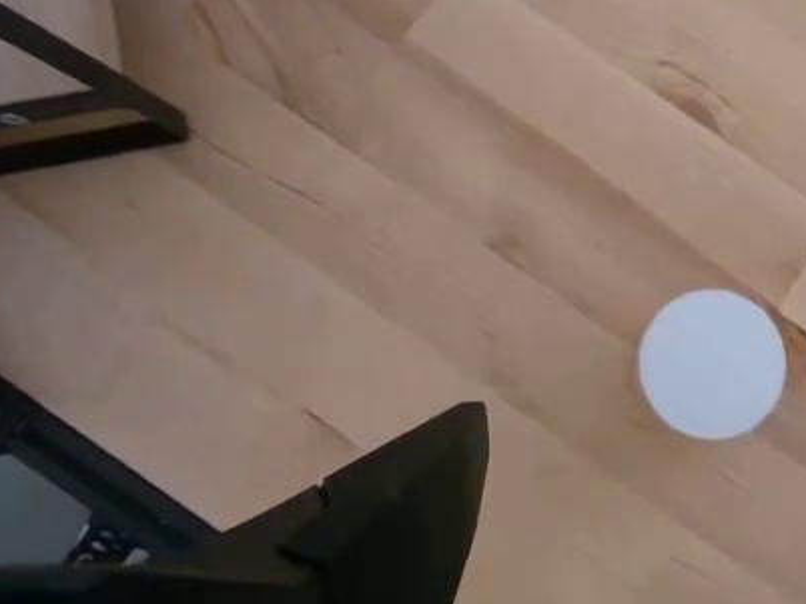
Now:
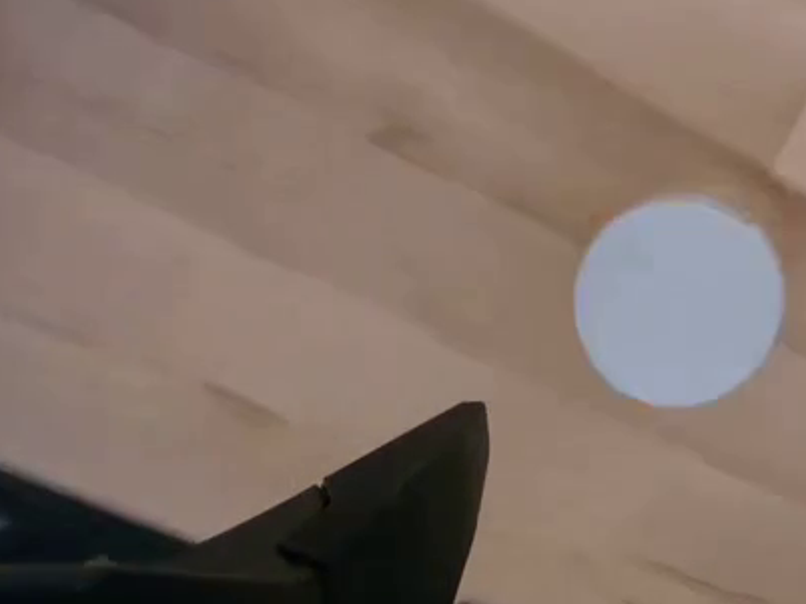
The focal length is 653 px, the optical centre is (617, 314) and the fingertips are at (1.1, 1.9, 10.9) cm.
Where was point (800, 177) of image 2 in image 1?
[800, 316]
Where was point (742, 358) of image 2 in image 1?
[749, 414]
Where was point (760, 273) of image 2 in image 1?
[772, 357]
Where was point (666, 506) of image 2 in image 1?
[666, 579]
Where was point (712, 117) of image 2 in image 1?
[738, 263]
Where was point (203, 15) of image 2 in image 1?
[388, 141]
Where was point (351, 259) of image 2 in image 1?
[452, 330]
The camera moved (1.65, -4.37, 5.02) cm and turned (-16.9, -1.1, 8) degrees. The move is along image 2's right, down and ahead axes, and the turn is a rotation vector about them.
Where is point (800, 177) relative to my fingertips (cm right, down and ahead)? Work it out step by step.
Same point in image 1: (800, 316)
Lens distortion: small
Corrected for the turn = (800, 316) rotated by (16.9, 1.1, -8) degrees = (808, 89)
Parallax in y = 89 - 177 = -88 px
Pixels from centre = 89 - 314 = -225 px
Depth = (focal length · move down - pixels from centre · move ahead) / parallax = (653 · (-4.37) - (-225) · 5.02) / (-88) = (-2853.61 - (-1129.5)) / (-88) = -1724.11 / (-88) = 19.6 cm
Right of the camera = (x - centre x) · depth / focal length = (800 - 617) · 19.6 / 653 = 5.5 cm
Down from the camera = (y - centre y) · depth / focal length = (177 - 314) · 19.6 / 653 = -4.1 cm
From the fingertips = (right, down, depth) - fingertips = (5.5, -4.1, 19.6) - (1.1, 1.9, 10.9) = (4.4, -6.0, 8.7) cm
Between the fingers? no
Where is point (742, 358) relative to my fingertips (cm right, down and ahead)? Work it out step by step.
Same point in image 1: (749, 414)
Lens distortion: small
Corrected for the turn = (749, 414) rotated by (16.9, 1.1, -8) degrees = (762, 200)
Parallax in y = 200 - 358 = -158 px
Pixels from centre = 200 - 314 = -114 px
Depth = (focal length · move down - pixels from centre · move ahead) / parallax = (653 · (-4.37) - (-114) · 5.02) / (-158) = (-2853.61 - (-572.28)) / (-158) = -2281.33 / (-158) = 14.4 cm
Right of the camera = (x - centre x) · depth / focal length = (742 - 617) · 14.4 / 653 = 2.8 cm
Down from the camera = (y - centre y) · depth / focal length = (358 - 314) · 14.4 / 653 = 1.0 cm
From the fingertips = (right, down, depth) - fingertips = (2.8, 1.0, 14.4) - (1.1, 1.9, 10.9) = (1.7, -0.9, 3.5) cm
Between the fingers? no
